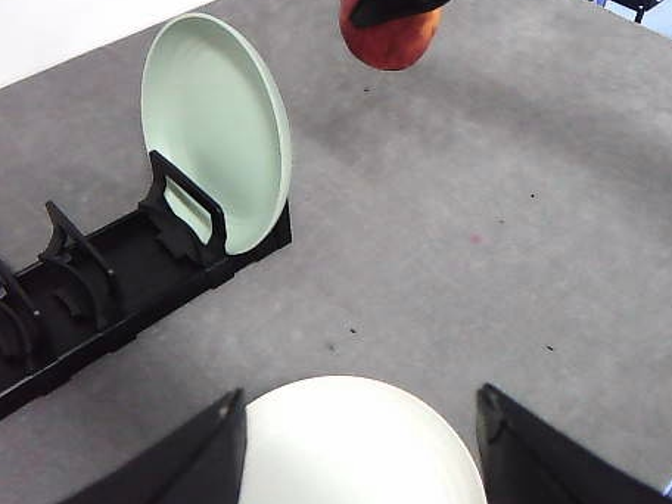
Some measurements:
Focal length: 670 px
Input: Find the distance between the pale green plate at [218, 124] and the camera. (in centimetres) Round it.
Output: Close to 60 centimetres.
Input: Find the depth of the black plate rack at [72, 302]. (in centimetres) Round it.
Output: 57 centimetres.
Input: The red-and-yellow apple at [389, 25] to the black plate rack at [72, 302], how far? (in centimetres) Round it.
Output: That's roughly 34 centimetres.
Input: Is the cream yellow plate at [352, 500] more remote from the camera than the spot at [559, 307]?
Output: No
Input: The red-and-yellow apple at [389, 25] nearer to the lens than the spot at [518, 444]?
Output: No
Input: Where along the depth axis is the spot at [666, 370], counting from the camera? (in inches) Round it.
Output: 21 inches from the camera.
